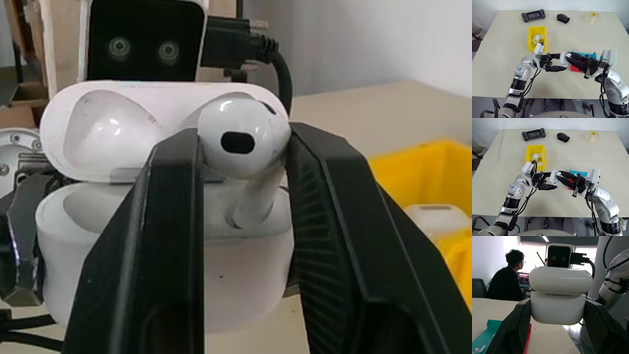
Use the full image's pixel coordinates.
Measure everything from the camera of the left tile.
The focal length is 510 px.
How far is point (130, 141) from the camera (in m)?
0.115
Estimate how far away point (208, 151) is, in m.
0.095
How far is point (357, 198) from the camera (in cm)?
7.0
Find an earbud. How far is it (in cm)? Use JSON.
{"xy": [243, 138], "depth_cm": 9.4}
